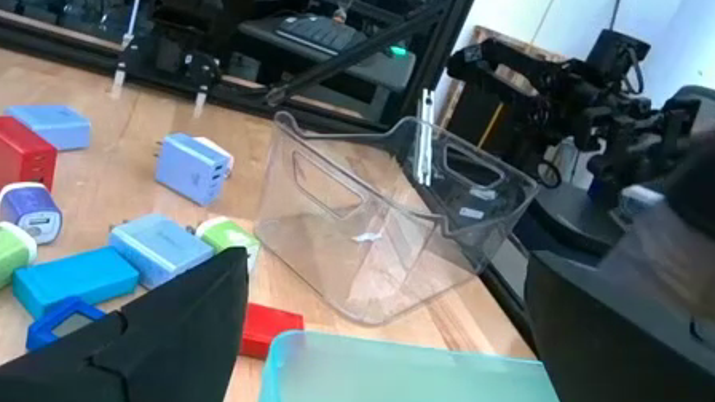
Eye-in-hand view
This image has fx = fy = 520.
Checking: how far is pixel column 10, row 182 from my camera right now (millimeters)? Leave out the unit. 360
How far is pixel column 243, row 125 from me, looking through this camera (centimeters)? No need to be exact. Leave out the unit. 69
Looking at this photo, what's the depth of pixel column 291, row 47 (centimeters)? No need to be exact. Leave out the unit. 98
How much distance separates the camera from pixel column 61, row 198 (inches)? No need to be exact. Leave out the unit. 16
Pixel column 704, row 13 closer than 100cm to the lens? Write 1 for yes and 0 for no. 0
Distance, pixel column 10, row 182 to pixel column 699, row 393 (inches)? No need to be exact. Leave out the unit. 16
